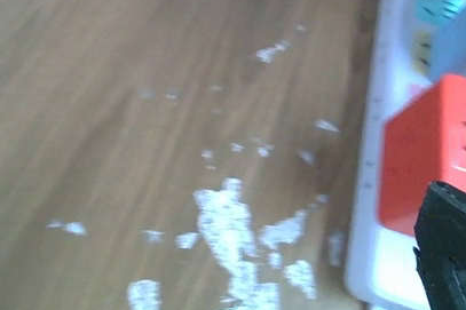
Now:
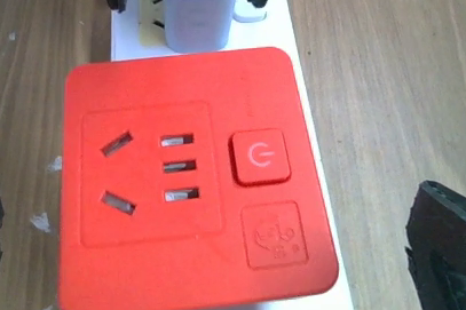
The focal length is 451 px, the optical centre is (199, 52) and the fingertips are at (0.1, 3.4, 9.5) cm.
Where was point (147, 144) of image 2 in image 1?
out of view
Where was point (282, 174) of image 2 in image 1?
out of view
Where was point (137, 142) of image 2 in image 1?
out of view
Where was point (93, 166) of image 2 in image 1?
[458, 129]
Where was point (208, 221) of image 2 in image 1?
out of view
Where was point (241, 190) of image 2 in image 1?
out of view
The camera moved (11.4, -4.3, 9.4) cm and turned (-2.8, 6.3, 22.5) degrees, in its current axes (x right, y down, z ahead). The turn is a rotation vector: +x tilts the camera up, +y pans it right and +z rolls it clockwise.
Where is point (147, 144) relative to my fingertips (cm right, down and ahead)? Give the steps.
In image 1: out of view, so can't triangulate
Depth by eye ≈ 10.5 cm
Right of the camera = (x - centre x) * depth / focal length = (147 - 199) * 10.5 / 451 = -1.2 cm
Down from the camera = (y - centre y) * depth / focal length = (144 - 52) * 10.5 / 451 = 2.1 cm
Offset = (right, down, depth) - fingertips = (-1.2, 2.1, 10.5) - (0.1, 3.4, 9.5) = (-1.3, -1.3, 1.0) cm
Would closing now pinch that exact spot? maybe
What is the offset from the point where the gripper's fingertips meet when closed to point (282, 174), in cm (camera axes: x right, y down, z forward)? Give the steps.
In image 1: out of view, so can't triangulate
Depth by eye ≈ 10.1 cm
Right of the camera = (x - centre x) * depth / focal length = (282 - 199) * 10.1 / 451 = 1.9 cm
Down from the camera = (y - centre y) * depth / focal length = (174 - 52) * 10.1 / 451 = 2.7 cm
Offset = (right, down, depth) - fingertips = (1.9, 2.7, 10.1) - (0.1, 3.4, 9.5) = (1.8, -0.7, 0.6) cm
Would closing now pinch that exact spot? maybe
